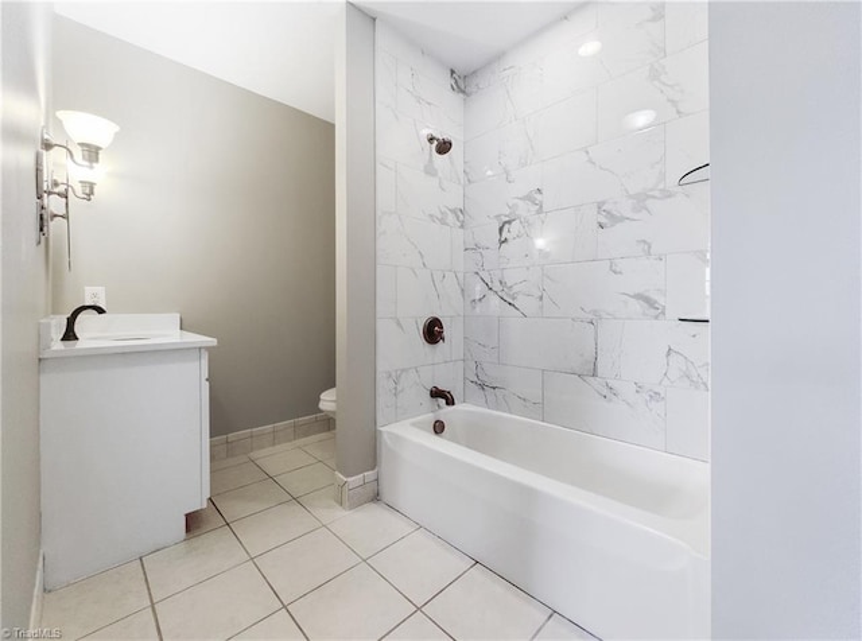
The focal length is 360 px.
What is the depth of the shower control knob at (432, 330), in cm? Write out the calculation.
Opposite edges: (433, 316), (433, 345)
Actual size ~ 17.1 cm
Apparent size = 345 - 316 = 29 px
Depth = focal length * actual size / apparent size = 360 * 17.1 / 29 = 212.3 cm
